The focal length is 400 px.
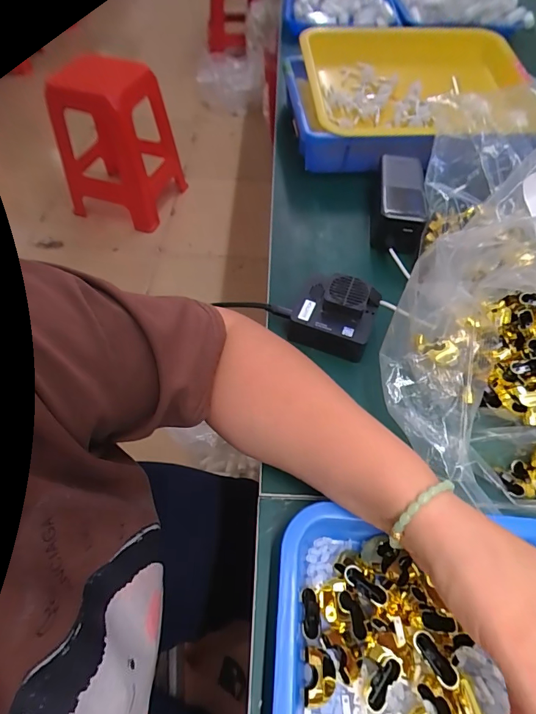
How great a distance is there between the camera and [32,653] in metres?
0.20

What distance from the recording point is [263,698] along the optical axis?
252mm

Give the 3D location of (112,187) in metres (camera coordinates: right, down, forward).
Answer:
(-0.594, -0.646, 1.510)

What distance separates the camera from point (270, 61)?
1.49m

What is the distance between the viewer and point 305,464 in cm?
28.0

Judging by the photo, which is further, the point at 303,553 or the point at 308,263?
the point at 308,263

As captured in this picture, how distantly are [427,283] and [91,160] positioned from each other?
1.74m

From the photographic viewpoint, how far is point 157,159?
1.68 metres

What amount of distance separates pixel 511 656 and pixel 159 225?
1.64m

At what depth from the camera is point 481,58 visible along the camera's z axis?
2.124 ft

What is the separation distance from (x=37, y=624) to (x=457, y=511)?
0.23 meters

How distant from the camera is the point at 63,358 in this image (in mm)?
216

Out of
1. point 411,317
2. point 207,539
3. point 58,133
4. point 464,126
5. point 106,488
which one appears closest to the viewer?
point 106,488

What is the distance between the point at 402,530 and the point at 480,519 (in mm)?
43

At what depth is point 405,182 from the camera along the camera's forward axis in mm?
479

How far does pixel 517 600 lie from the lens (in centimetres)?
18.9

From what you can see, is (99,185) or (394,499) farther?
(99,185)

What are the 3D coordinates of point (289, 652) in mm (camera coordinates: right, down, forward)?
(13, 187, 251)

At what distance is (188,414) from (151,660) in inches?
6.99

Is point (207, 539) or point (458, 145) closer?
point (458, 145)

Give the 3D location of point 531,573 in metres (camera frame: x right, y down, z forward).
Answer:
(0.132, 0.108, 0.199)

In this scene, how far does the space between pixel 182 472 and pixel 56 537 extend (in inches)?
13.68

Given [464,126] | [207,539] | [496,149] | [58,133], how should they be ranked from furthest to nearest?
[58,133] → [207,539] → [464,126] → [496,149]
